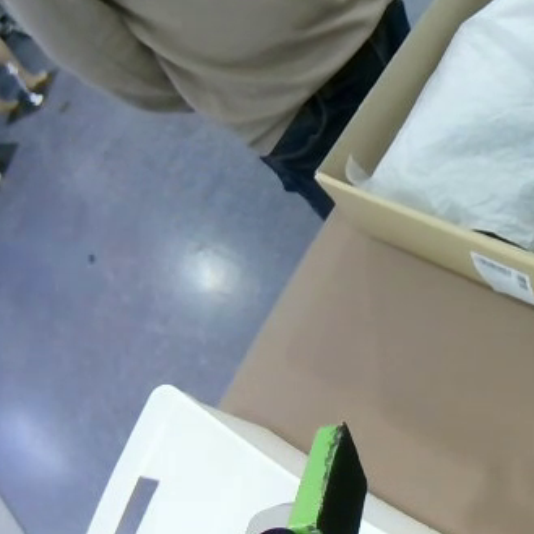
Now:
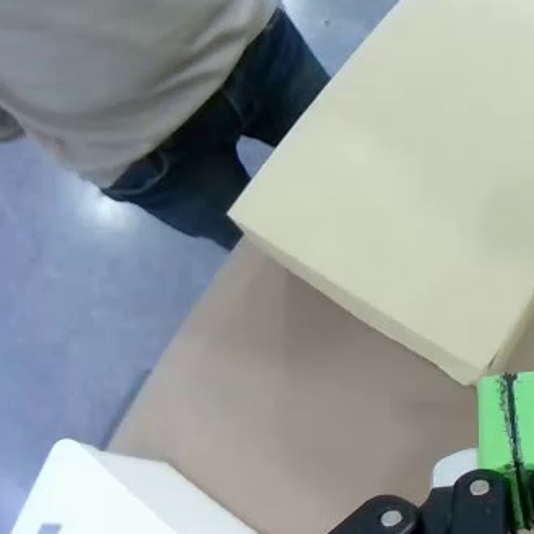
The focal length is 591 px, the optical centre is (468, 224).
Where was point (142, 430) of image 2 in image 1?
[244, 396]
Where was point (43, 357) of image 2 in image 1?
hidden
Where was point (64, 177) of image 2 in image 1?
[161, 236]
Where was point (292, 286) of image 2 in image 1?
[380, 246]
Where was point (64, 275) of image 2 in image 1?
[169, 325]
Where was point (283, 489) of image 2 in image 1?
[381, 433]
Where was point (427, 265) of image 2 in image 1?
[492, 181]
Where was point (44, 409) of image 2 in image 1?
hidden
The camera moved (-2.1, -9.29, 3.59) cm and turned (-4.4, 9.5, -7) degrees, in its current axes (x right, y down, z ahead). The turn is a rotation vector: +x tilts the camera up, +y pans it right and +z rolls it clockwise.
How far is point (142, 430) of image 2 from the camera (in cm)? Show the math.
Same point in image 1: (244, 396)
Lens distortion: too large to triangulate
Depth by eye ≈ 46.3 cm
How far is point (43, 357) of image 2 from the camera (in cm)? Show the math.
Same point in image 1: hidden, so can't triangulate
Depth by eye ≈ 144.0 cm
